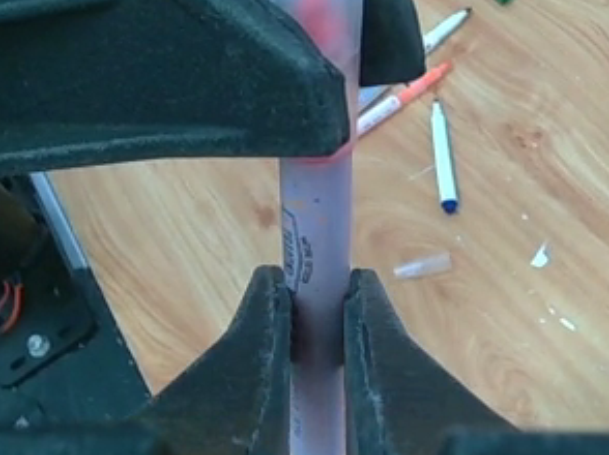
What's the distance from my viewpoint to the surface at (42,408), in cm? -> 49.6
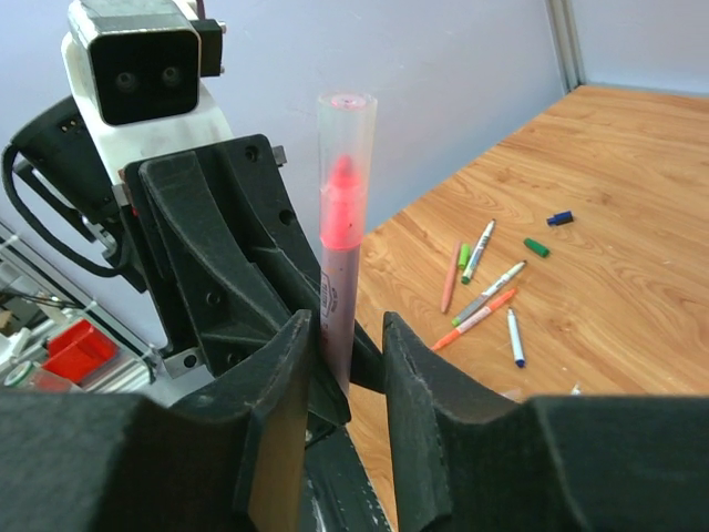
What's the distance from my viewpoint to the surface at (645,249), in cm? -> 50.4
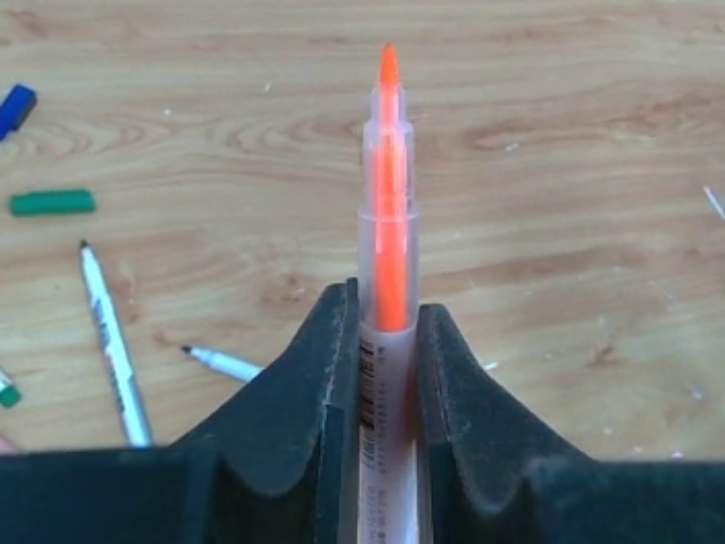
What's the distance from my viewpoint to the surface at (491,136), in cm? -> 53.0
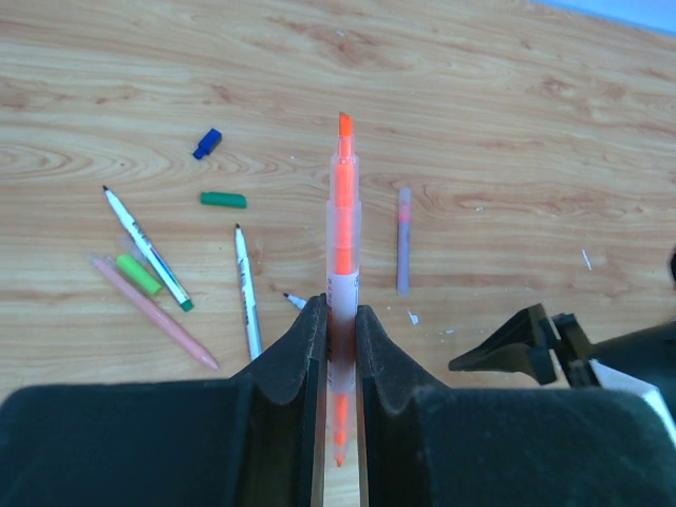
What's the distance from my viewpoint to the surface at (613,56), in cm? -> 64.2
